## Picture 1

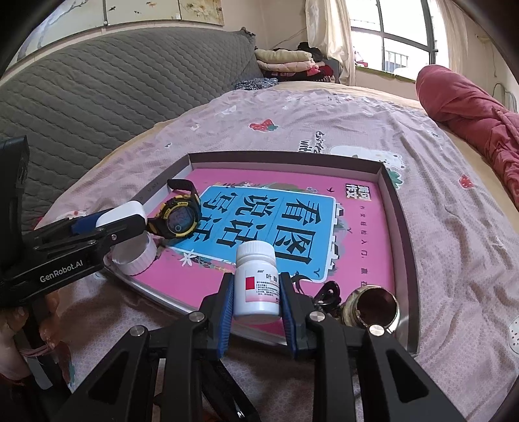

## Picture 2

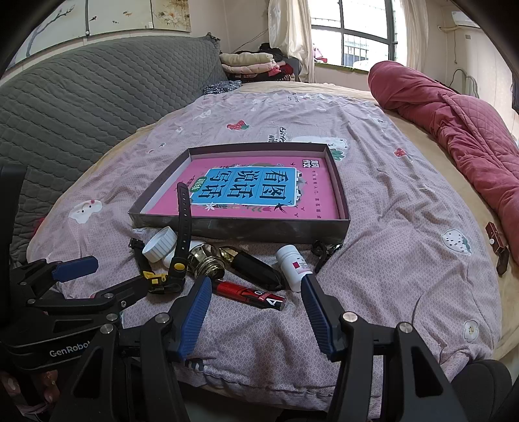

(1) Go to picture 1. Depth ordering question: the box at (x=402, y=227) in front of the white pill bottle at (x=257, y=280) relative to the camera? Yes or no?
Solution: No.
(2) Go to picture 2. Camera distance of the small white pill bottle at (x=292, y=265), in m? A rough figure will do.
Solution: 0.19 m.
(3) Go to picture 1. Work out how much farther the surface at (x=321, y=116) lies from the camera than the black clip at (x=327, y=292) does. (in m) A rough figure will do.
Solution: 0.33 m.
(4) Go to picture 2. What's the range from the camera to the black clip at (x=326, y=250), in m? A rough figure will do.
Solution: 0.21 m.
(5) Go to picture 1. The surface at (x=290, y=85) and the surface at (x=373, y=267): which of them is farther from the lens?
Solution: The surface at (x=290, y=85).
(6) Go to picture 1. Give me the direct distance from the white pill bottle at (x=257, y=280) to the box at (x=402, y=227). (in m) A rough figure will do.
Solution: 0.13 m.
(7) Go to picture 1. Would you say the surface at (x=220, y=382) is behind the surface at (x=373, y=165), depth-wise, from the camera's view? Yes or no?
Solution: No.
